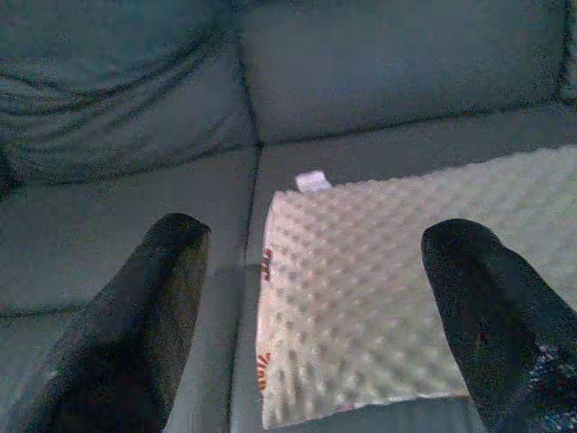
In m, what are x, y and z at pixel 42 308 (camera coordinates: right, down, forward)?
(-0.349, 0.130, 0.511)

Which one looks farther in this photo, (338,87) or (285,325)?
(338,87)

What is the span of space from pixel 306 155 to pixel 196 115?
0.729ft

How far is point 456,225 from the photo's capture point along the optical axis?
94mm

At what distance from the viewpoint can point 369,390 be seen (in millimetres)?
284

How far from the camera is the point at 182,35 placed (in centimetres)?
62.3

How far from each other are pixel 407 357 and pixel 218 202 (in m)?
0.407

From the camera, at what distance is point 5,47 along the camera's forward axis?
60.3 cm

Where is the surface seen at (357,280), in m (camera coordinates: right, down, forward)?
(0.061, 0.059, 0.338)

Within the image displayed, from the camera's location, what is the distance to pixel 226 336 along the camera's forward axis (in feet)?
1.388

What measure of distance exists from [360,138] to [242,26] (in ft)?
0.952

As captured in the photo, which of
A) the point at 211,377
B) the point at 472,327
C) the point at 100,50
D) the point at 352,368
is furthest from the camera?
the point at 100,50

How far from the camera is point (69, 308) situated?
505mm

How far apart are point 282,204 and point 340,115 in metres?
0.272

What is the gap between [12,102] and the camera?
0.652m

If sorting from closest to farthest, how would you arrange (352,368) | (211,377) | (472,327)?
(472,327) < (352,368) < (211,377)

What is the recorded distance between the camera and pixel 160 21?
0.599 m

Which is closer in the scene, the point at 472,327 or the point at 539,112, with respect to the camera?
the point at 472,327

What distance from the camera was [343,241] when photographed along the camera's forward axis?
1.258ft

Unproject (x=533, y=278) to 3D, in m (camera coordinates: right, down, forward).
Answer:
(0.046, 0.012, 0.069)

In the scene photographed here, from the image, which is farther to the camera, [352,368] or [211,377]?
[211,377]

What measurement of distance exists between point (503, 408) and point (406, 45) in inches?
25.07

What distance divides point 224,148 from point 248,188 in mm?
136
